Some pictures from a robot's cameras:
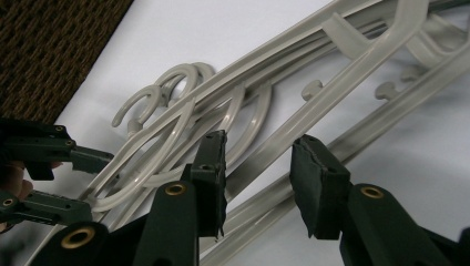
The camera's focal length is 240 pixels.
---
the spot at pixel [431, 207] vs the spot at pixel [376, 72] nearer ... The spot at pixel [431, 207]
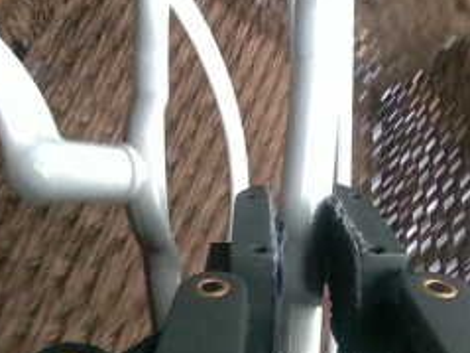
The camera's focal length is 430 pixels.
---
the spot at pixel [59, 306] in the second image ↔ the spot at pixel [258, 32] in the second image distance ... 9 inches
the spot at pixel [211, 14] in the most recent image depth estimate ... 12 inches
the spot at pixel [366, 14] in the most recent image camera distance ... 13 inches
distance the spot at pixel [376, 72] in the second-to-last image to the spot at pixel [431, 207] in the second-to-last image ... 3 inches
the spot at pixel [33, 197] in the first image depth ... 7 inches
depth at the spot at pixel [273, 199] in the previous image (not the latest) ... 4 inches
